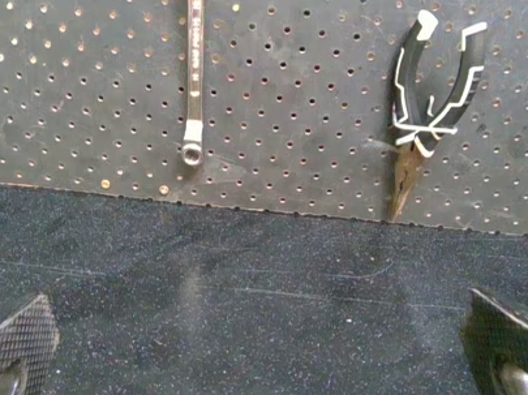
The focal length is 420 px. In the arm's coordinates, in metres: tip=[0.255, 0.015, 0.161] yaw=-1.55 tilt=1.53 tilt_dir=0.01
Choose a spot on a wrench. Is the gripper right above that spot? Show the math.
Wrench: at (193, 44)
Spot straight below the gripper: below the image
Error right in the image ~ -0.055 m
Error up in the image ~ 0.244 m
Image right, in the arm's axes = (cos(yaw), sin(yaw)) = (cos(-1.55), sin(-1.55)) = (0.021, -1.000)
Image up, in the arm's axes = (-sin(yaw), cos(yaw)) = (1.000, 0.021)
Move = error right * image right + error up * image up = -0.055 * (0.021, -1.000) + 0.244 * (1.000, 0.021) = (0.243, 0.060) m
Goal = tip + move = (0.255, 0.015) + (0.243, 0.060) = (0.498, 0.075) m
Length of the move = sqrt(0.243**2 + 0.060**2) = 0.250 m
Lined up (within 0.02 m)? 0.250 >= 0.02, so no
